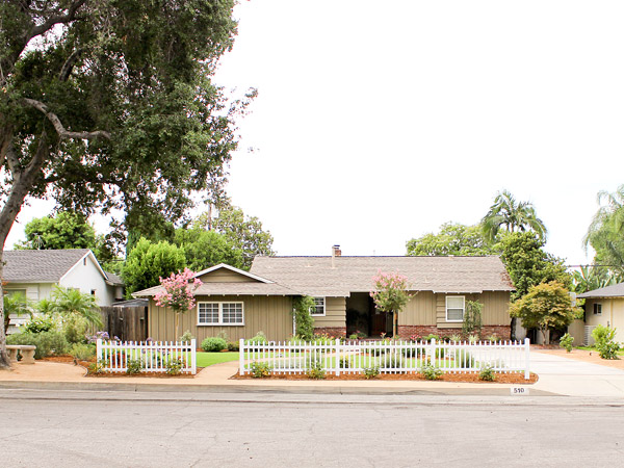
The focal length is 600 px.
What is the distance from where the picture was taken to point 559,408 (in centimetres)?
1248

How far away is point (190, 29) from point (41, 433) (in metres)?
10.4

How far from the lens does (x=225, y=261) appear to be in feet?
163

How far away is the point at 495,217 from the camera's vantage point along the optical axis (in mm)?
49062

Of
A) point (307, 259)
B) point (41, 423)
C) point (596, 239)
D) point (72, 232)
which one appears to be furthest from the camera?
point (72, 232)

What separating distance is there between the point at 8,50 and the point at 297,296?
54.8ft

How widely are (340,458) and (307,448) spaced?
0.67m

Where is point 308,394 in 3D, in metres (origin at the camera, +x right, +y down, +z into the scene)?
(-0.08, 3.70, 13.93)

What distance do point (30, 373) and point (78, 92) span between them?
7638 mm

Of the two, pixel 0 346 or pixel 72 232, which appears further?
pixel 72 232

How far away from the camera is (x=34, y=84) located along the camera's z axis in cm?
1652

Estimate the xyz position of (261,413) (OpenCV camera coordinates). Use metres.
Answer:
(-0.95, 3.40, 11.45)

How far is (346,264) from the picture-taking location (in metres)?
36.2

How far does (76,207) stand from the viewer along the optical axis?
1928 cm

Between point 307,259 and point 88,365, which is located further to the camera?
point 307,259

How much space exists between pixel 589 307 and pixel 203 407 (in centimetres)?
2929

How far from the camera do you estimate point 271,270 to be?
34844 mm

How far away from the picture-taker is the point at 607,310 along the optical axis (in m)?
32.6

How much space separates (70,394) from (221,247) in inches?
1400

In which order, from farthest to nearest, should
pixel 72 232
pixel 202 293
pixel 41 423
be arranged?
pixel 72 232, pixel 202 293, pixel 41 423

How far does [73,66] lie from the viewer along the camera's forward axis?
16.9 meters

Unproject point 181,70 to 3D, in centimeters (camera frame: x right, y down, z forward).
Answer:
(-340, -426, 1575)

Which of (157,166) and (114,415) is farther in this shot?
(157,166)
